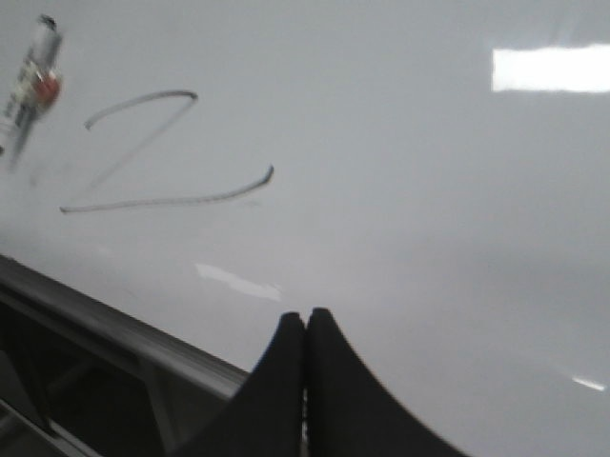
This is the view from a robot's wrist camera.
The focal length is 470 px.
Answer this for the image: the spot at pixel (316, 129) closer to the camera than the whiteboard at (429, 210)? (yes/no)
No
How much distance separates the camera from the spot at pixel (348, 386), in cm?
About 8 cm from the camera.
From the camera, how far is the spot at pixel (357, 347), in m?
0.25 m from the camera.
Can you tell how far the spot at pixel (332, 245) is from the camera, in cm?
27 cm.
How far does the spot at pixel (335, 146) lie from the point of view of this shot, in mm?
Maybe 289 mm.
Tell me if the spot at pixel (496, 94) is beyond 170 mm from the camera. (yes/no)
Yes
